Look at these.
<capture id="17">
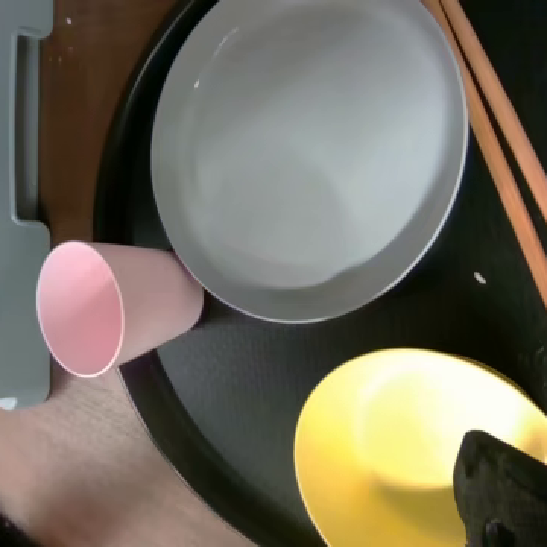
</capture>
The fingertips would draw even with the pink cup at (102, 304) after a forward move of 8 in.
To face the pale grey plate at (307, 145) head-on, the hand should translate 2 in to the right and 1 in up.
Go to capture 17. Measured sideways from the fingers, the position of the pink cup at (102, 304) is 3 in to the left.
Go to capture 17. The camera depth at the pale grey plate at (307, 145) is 11 in.
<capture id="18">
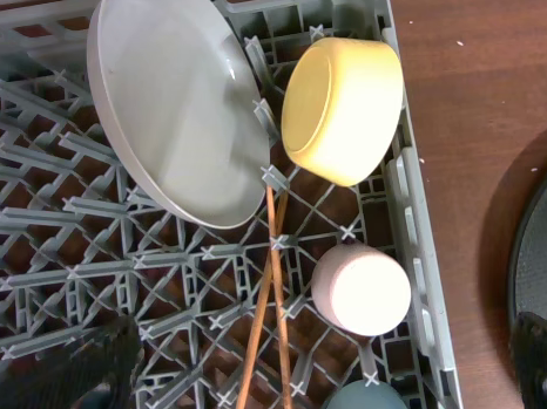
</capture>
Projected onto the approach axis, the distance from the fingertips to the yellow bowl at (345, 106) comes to 7 in.
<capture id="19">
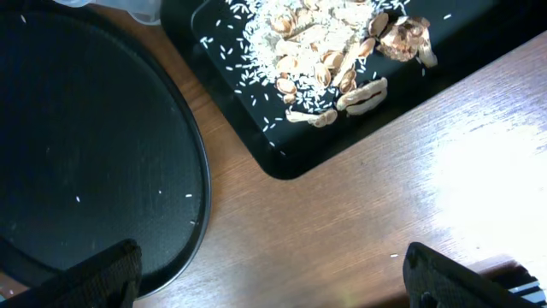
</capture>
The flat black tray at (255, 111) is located 8 in from the end effector's fingertips.
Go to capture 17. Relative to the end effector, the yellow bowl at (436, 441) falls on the right.
